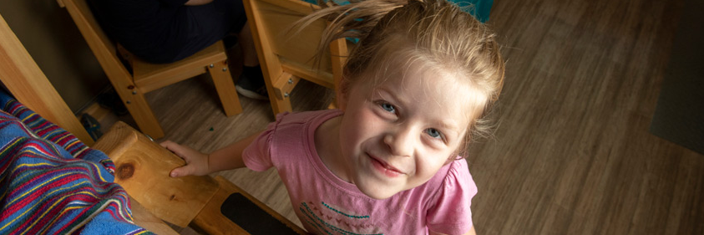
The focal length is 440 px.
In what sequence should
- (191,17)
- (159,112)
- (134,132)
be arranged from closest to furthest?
(134,132) → (191,17) → (159,112)

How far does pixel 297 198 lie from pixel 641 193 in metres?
1.20

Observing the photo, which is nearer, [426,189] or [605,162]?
[426,189]

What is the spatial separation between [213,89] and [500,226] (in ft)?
3.78

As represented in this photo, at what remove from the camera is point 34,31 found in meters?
1.38

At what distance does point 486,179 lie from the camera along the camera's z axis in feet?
4.77

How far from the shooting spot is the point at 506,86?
1.71 m

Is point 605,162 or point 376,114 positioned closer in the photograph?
point 376,114

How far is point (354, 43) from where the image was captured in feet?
3.97

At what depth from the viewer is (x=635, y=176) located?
1.47 m

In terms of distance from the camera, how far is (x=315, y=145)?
0.77m

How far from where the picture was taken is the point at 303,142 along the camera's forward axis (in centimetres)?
78

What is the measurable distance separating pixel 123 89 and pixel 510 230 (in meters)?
1.28

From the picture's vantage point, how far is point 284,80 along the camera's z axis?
1461 mm

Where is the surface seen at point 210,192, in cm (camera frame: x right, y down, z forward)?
(-24, 13, 74)

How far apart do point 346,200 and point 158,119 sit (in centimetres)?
115

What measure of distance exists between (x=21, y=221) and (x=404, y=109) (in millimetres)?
407

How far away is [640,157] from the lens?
1.52m

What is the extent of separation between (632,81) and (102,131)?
2.03 m

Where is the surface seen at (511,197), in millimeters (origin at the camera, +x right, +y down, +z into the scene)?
(512, 257, 1415)

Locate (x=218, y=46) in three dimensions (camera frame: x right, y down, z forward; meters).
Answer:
(-0.43, -0.23, 1.41)

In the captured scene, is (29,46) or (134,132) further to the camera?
(29,46)

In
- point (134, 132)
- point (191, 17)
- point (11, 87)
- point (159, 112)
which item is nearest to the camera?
point (11, 87)
